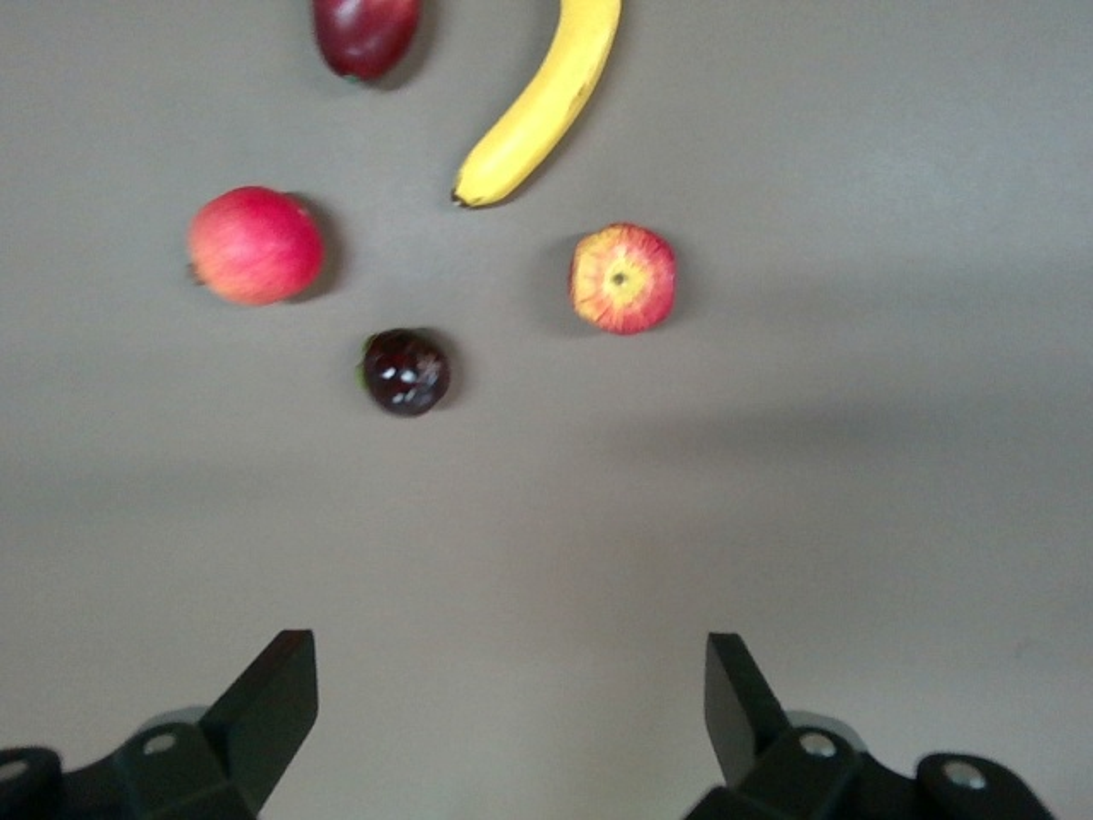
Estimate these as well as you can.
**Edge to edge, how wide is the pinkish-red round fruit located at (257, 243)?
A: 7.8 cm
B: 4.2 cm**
A

